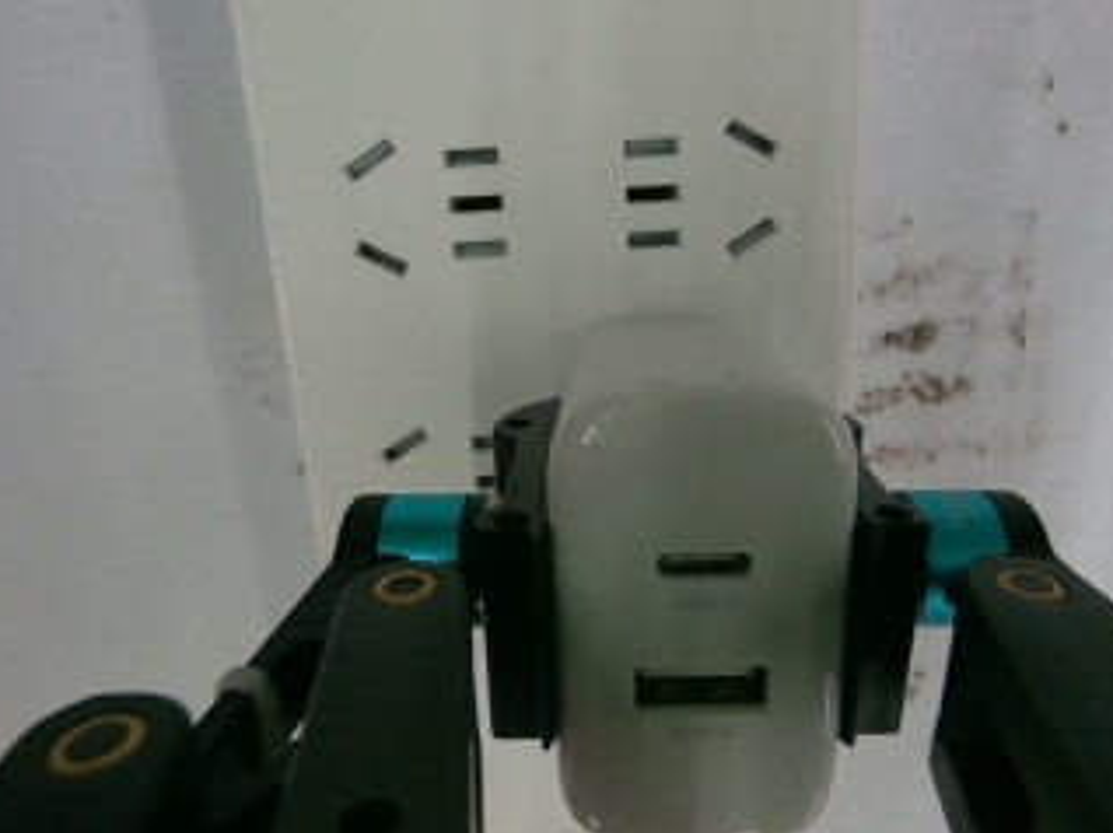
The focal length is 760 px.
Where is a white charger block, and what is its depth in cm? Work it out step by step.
Pixel: (701, 456)
Edge pixels: (559, 574), (845, 584)
Size in the image = √((845 − 559)² + (584 − 574)²) = 286 px
True size ≈ 3.0 cm
Depth = focal length × true size ÷ size in the image = 760 × 3.0 ÷ 286 = 8.0 cm
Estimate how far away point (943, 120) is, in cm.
13.5
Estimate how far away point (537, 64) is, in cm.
10.4
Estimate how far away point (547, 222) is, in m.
0.110
